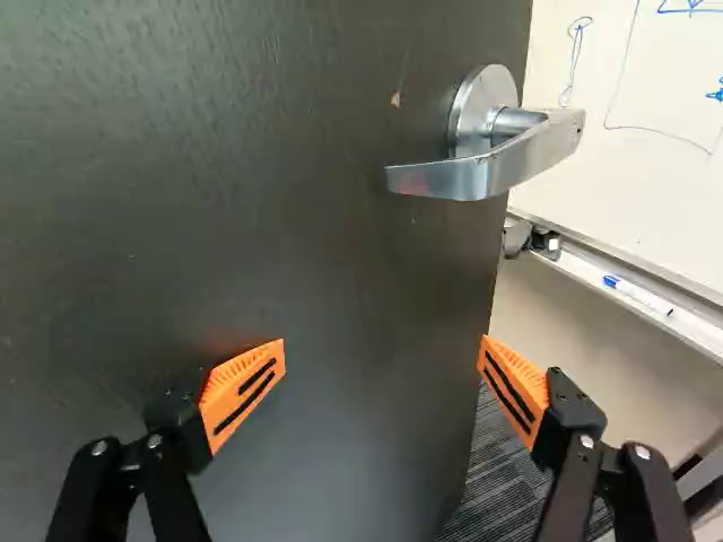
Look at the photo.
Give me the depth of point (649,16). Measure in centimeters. ~38.3 cm
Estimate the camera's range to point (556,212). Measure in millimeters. ~644 mm
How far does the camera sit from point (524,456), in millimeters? ~874 mm
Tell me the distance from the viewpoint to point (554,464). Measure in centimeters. ~10.7 cm
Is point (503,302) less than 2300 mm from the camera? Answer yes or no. yes
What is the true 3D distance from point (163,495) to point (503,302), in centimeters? ~120.6 cm
